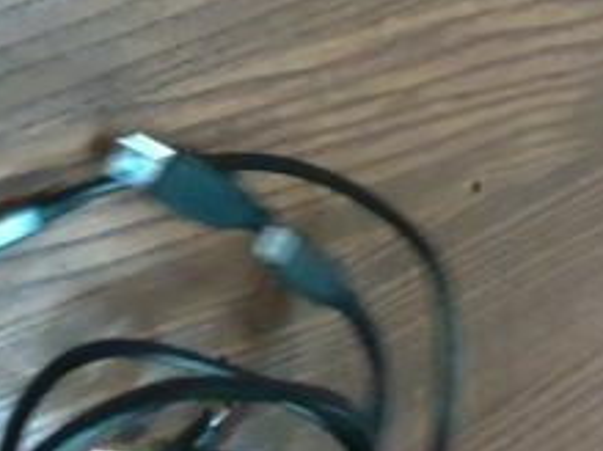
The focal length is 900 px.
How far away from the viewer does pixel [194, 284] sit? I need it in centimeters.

roughly 27.5 cm

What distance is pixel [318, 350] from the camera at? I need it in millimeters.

roughly 312 mm

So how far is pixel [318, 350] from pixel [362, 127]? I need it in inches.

roughly 3.1 in

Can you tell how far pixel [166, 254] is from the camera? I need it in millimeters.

roughly 267 mm

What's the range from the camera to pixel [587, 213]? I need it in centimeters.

roughly 36.7 cm

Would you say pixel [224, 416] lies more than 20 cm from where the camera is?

yes

